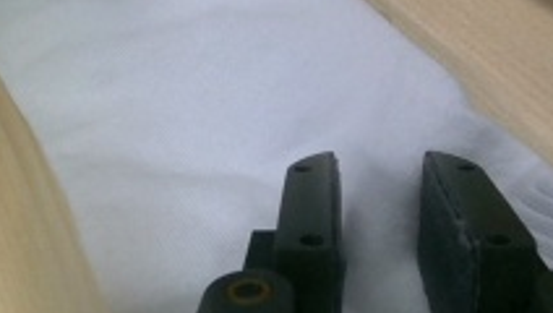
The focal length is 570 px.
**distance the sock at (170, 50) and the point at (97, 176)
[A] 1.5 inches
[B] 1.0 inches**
A

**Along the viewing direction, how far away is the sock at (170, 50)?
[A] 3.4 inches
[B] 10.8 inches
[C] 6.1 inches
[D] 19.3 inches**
C

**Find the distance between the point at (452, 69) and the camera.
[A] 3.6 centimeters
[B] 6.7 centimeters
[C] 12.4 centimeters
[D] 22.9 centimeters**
C

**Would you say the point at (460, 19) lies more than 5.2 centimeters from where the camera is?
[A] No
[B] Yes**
B

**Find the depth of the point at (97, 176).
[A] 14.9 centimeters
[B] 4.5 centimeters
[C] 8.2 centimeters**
A

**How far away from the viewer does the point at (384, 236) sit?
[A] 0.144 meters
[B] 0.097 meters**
B

